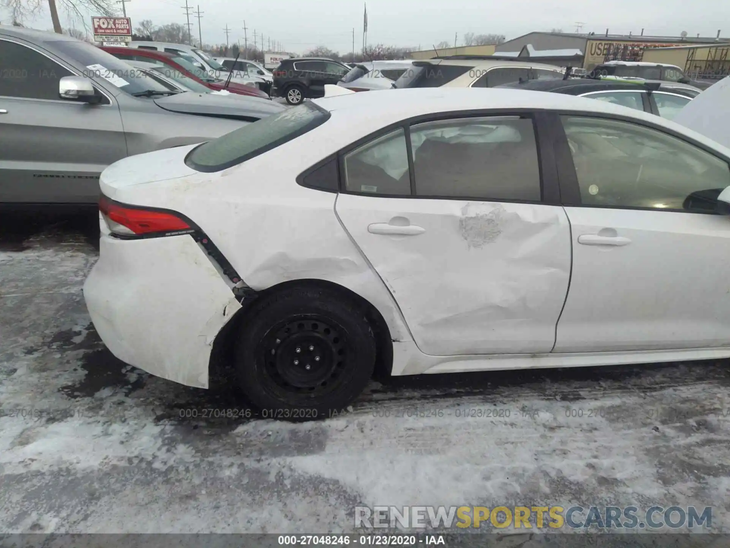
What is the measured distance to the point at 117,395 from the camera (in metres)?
2.56

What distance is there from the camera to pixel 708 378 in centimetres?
289

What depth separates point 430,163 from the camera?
89.5 inches

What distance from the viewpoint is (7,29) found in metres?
4.21

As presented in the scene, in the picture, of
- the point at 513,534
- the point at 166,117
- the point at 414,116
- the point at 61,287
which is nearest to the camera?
the point at 513,534

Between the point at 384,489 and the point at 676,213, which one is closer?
the point at 384,489

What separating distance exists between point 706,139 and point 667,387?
1365 millimetres

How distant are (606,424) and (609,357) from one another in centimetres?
34

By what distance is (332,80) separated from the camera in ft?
56.3

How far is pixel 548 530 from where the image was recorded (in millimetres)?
1920

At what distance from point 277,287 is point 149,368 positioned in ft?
2.31

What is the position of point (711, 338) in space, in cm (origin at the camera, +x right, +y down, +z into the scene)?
(182, 34, 261)

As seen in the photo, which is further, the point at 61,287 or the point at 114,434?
the point at 61,287

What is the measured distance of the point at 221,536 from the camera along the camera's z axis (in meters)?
1.83

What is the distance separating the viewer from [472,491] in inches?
81.0

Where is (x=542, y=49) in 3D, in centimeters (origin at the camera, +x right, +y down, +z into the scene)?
(1847, -2337, 5154)

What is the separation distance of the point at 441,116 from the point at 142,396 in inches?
81.0

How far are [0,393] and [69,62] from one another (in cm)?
302

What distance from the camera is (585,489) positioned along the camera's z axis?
210 centimetres

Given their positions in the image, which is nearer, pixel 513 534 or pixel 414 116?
pixel 513 534

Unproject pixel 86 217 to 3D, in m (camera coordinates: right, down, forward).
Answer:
(-2.95, -0.60, 5.25)

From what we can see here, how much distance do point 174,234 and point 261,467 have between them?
106 centimetres

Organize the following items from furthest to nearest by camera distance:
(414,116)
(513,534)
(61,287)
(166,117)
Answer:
(166,117)
(61,287)
(414,116)
(513,534)
